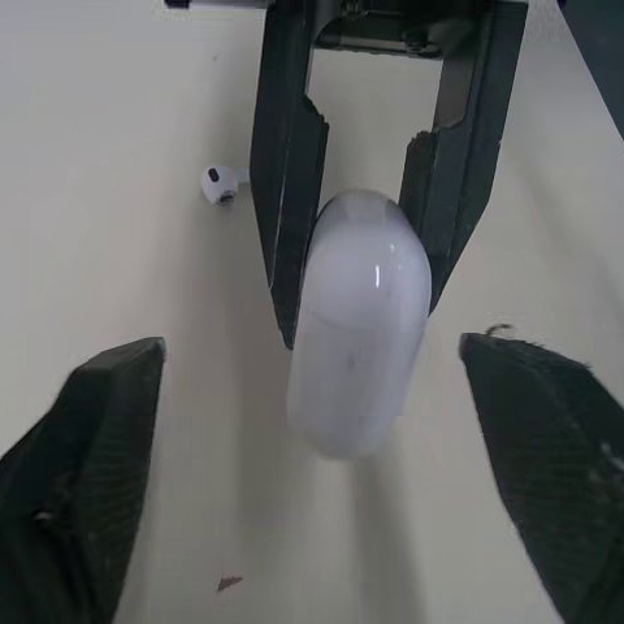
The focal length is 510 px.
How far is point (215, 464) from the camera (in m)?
0.16
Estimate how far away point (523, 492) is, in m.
0.08
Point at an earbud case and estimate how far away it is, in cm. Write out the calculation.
Location: (358, 319)
Opposite edges: (298, 316), (423, 334)
Span in the image = sqrt((423 - 298)**2 + (334 - 316)**2) = 126 px
True span ~ 2.1 cm
Distance from the camera = focal length * true span / span in the image = 510 * 2.1 / 126 = 8.5 cm
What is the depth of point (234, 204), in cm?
21.9
